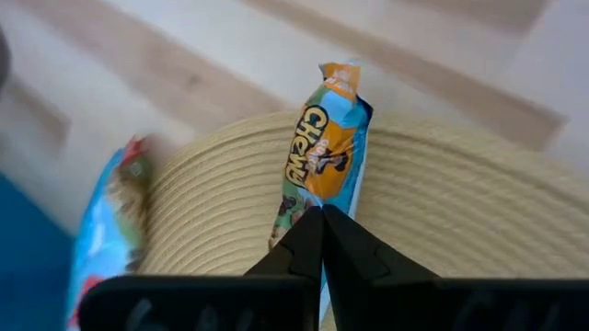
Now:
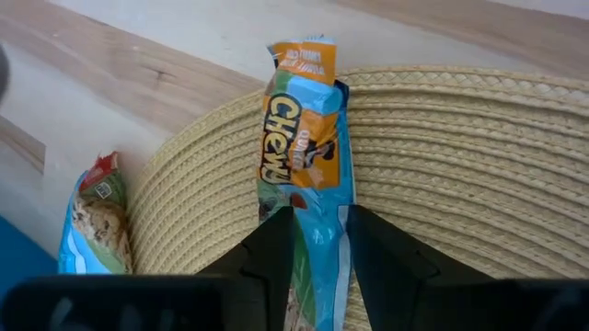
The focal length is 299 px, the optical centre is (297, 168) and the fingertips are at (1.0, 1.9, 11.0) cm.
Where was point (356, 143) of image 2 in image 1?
[368, 171]
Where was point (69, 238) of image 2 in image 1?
[97, 207]
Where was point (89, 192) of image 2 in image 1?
[125, 169]
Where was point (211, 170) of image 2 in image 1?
[237, 169]
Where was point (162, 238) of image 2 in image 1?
[179, 219]
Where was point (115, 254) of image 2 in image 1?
[134, 227]
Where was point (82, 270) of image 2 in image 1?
[100, 238]
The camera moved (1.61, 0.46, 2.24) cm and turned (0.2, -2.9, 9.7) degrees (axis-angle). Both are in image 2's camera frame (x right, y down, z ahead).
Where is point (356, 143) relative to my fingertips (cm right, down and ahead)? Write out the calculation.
Same point in image 1: (368, 171)
Lens distortion: small
With the camera's turn undone = (368, 171) rotated by (-0.2, 2.9, -9.7) degrees = (384, 159)
Parallax in x = 384 − 356 = 28 px
Pixels from centre = 384 − 297 = 87 px
Depth = (focal length × move right − pixels from centre × move ahead) / parallax = (299 × 1.61 − 87 × 2.24) / 28 = (481.39 − 194.88) / 28 = 286.51 / 28 = 10.2 cm
Right of the camera = (x − centre x) × depth / focal length = (356 − 297) × 10.2 / 299 = 2.0 cm
Down from the camera = (y − centre y) × depth / focal length = (143 − 168) × 10.2 / 299 = -0.9 cm
From the fingertips = (right, down, depth) − fingertips = (2.0, -0.9, 10.2) − (1.0, 1.9, 11.0) = (1.0, -2.8, -0.8) cm
Between the fingers? no
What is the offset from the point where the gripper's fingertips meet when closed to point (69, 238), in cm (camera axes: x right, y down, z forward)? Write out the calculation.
Same point in image 1: (97, 207)
Lens distortion: small
With the camera's turn undone = (97, 207) rotated by (-0.2, 2.9, -9.7) degrees = (127, 238)
Parallax in x = 127 − 69 = 58 px
Pixels from centre = 127 − 297 = -170 px
Depth = (focal length × move right − pixels from centre × move ahead) / parallax = (299 × 1.61 − (-170) × 2.24) / 58 = (481.39 − (-380.8)) / 58 = 862.19 / 58 = 14.9 cm
Right of the camera = (x − centre x) × depth / focal length = (69 − 297) × 14.9 / 299 = -11.4 cm
Down from the camera = (y − centre y) × depth / focal length = (238 − 168) × 14.9 / 299 = 3.5 cm
From the fingertips = (right, down, depth) − fingertips = (-11.4, 3.5, 14.9) − (1.0, 1.9, 11.0) = (-12.4, 1.6, 3.9) cm
Between the fingers? no
